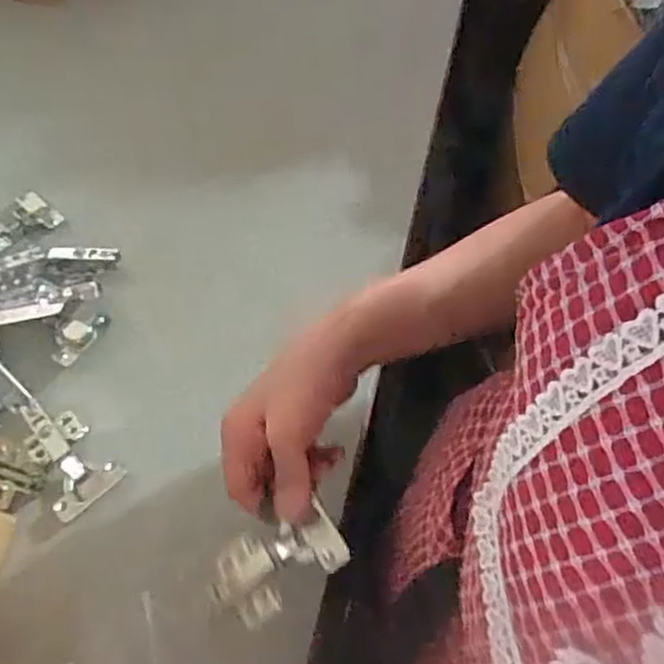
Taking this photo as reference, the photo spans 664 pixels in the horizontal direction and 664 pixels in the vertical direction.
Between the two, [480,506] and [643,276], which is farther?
[480,506]

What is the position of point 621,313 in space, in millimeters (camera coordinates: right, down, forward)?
(93, -6, 211)

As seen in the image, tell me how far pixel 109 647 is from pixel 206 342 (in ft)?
0.854

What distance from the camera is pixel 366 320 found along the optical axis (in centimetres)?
42.3

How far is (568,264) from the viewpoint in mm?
239

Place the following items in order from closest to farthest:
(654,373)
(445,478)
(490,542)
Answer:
(654,373)
(490,542)
(445,478)

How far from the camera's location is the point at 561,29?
69.4 centimetres

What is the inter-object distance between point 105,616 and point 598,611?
0.387 meters

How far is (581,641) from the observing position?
22.0 centimetres

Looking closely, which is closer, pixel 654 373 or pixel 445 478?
pixel 654 373

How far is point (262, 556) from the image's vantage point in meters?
0.425

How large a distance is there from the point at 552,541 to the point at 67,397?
1.537 ft

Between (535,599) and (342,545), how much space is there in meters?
0.208

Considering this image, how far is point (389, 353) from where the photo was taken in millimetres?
442

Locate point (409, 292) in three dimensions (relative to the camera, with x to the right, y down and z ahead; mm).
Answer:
(51, -26, 435)

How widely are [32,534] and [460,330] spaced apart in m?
0.374

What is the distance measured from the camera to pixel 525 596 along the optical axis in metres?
0.237

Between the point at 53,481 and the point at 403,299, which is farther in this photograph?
the point at 53,481

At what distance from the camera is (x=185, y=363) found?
60.2 centimetres

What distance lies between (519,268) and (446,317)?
2.29 inches

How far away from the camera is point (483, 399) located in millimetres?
450

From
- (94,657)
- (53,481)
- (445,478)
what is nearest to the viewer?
(445,478)

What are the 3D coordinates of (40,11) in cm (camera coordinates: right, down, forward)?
(-41.9, -46.1, 94.2)
